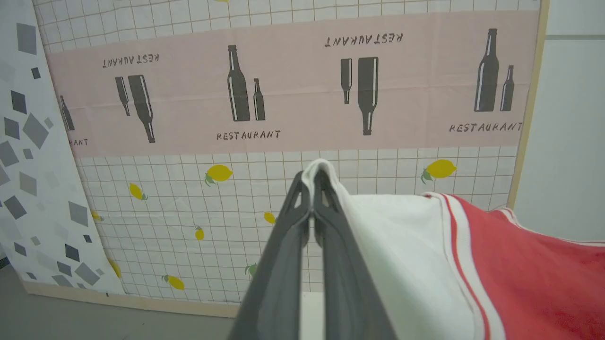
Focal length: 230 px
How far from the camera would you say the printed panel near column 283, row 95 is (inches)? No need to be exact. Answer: The printed panel near column 283, row 95 sits about 23 in away.
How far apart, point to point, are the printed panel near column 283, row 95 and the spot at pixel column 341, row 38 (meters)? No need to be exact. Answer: Straight line: 0.19 m.
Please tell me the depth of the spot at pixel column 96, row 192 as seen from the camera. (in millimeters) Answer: 712 mm from the camera.
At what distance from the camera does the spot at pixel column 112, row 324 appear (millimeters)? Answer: Close to 806 mm.
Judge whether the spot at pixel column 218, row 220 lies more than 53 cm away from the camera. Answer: yes
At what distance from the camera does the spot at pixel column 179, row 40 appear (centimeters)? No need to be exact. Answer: I'd say 56 cm.
